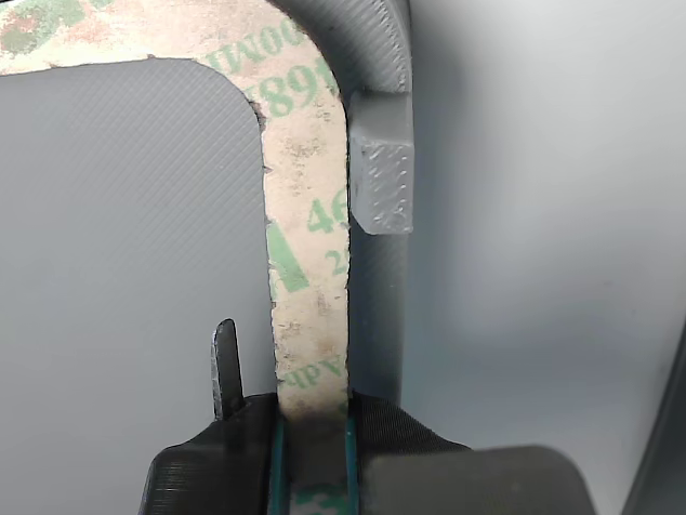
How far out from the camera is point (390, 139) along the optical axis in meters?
0.091

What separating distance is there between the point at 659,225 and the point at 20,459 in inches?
6.51

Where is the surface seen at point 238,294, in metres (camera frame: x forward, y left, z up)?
(0.130, 0.018, -0.006)

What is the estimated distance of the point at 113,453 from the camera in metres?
0.154

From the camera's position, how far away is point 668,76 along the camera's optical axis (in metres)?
0.147

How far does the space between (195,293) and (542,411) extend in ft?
0.360

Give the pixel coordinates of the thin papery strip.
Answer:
(311, 268)

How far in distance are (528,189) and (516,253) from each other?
1.7 centimetres

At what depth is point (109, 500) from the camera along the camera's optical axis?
163mm

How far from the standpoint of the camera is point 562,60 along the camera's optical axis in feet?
0.484

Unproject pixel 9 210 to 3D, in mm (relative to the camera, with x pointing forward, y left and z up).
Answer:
(125, 62, 9)

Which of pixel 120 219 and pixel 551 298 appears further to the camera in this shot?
pixel 551 298

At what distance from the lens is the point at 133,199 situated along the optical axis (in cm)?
12.3

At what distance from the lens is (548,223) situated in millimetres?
167

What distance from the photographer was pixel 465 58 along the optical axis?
0.149 m

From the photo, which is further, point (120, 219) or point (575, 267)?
point (575, 267)

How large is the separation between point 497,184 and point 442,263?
24 mm
